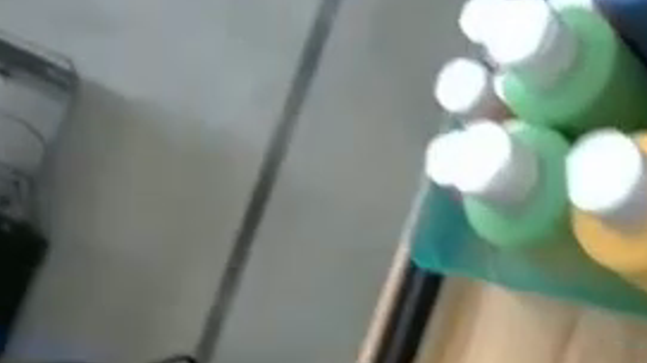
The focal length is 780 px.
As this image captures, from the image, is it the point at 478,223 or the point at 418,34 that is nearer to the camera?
the point at 478,223

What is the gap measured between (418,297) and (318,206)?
1374 mm

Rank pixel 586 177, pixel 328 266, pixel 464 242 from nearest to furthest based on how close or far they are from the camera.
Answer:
pixel 586 177
pixel 464 242
pixel 328 266

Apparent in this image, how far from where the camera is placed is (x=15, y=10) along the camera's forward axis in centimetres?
350.3

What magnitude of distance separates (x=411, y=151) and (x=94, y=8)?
174.0 centimetres

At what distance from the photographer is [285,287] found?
1.824 m

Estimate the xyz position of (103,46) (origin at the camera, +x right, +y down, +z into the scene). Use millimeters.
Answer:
(-740, -452, 2881)

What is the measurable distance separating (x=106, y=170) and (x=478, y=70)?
2.337 m

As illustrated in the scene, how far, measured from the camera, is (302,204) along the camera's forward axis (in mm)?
1887

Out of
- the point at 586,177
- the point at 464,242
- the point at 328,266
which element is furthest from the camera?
the point at 328,266

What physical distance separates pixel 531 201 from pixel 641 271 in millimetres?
48

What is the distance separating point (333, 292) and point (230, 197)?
0.502 m

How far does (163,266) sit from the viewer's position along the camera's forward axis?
7.215 feet

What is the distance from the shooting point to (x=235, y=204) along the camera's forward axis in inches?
81.56

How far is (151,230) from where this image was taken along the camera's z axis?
2.297m

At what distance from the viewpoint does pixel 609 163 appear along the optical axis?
236 mm

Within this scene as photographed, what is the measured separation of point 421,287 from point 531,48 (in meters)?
0.225

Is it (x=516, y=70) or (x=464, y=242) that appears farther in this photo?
(x=464, y=242)

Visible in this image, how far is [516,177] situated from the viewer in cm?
27.1

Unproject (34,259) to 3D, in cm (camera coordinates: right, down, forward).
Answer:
(-93.1, 26.3, 266.5)

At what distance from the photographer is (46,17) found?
129.14 inches

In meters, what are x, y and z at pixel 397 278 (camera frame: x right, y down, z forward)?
(0.047, 0.061, 0.482)
